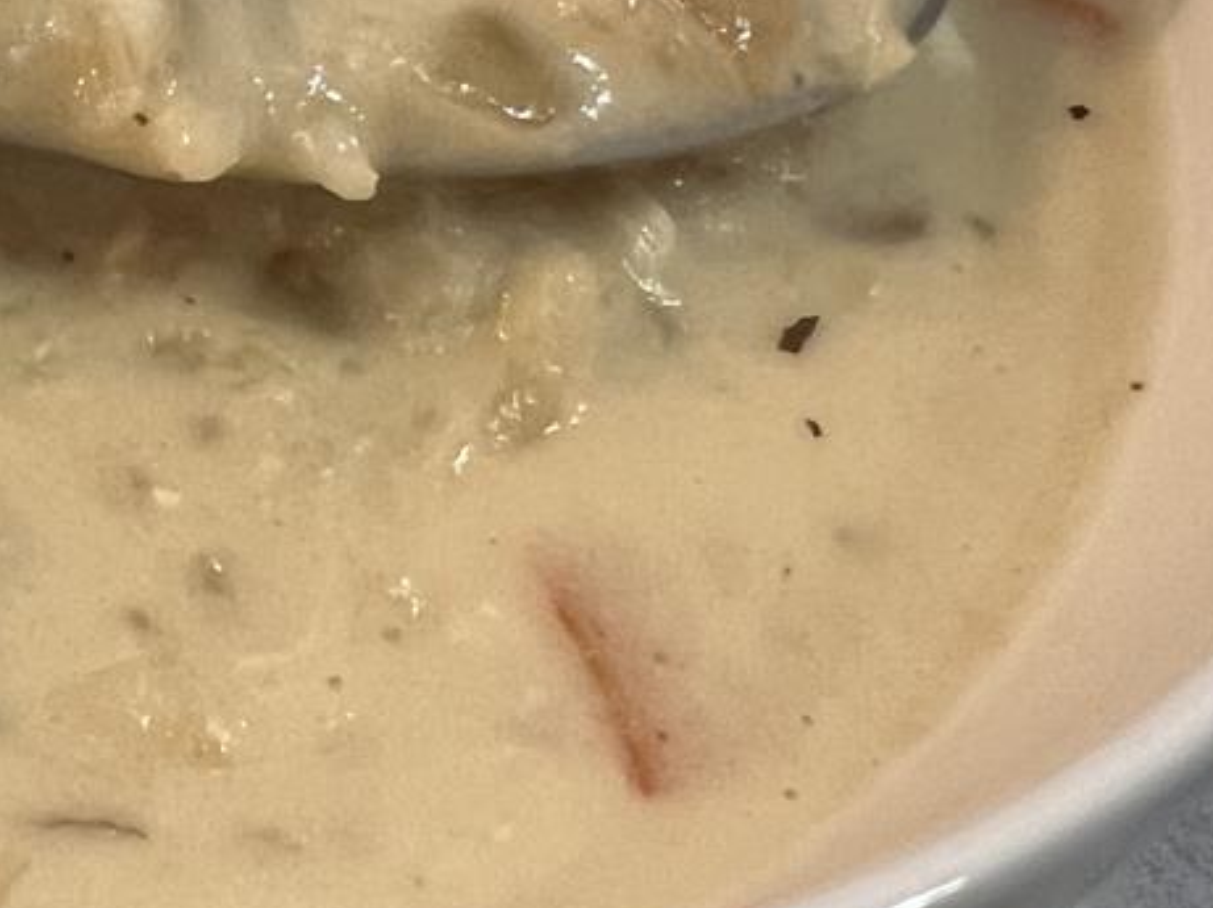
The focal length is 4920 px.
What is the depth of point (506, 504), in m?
0.253
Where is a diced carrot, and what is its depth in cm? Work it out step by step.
Position in the image: (609, 677)
Opposite edges: (548, 559), (661, 793)
Apparent span = sqrt((661 - 548)^2 + (793 - 559)^2) = 260 px
Actual span ≈ 1.3 cm
Distance from the camera = focal length * actual span / apparent span = 4920 * 1.3 / 260 = 24.6 cm
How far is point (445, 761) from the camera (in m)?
0.241
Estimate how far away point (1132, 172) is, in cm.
27.9
